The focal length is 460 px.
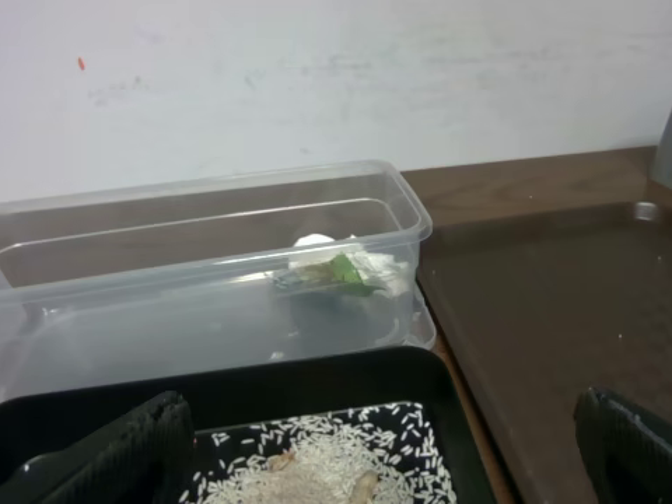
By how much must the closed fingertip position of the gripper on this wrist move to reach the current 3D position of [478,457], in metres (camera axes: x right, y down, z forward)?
(0.061, 0.067, 0.123)

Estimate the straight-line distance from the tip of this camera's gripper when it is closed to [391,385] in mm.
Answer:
196

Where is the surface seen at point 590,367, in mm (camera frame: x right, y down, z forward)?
(174, 79, 294)

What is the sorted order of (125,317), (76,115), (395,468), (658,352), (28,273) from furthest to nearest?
1. (76,115)
2. (28,273)
3. (658,352)
4. (125,317)
5. (395,468)

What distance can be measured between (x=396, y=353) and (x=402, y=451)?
0.055 meters

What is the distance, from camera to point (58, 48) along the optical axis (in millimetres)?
507

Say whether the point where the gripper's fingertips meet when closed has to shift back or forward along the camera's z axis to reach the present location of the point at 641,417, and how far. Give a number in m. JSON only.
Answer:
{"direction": "back", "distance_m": 0.025}

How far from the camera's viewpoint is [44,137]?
55.0cm

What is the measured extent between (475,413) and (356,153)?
0.394 m

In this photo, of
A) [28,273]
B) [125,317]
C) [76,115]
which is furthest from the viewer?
[76,115]

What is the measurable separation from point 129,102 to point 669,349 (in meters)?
0.579

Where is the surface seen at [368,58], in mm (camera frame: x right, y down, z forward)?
(40, -229, 535)

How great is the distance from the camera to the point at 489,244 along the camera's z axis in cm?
43.3

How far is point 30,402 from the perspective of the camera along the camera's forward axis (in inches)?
10.57

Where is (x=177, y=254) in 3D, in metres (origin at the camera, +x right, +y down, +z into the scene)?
(-0.130, 0.002, 0.392)

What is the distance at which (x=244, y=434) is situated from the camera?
27.9cm

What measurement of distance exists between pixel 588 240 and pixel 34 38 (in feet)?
1.976

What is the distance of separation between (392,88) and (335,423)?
41.7 cm

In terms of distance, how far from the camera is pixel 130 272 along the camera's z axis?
26.1 cm

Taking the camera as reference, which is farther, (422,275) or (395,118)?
(395,118)

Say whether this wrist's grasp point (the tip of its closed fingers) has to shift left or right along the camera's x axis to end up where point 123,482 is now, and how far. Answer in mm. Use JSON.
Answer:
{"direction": "left", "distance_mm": 45}

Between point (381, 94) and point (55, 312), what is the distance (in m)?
0.424

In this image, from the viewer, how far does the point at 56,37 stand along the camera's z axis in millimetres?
502

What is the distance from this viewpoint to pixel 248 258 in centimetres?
26.7

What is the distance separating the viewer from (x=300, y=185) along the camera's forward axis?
0.380m

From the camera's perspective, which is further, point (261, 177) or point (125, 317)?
point (261, 177)

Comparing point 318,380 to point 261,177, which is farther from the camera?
point 261,177
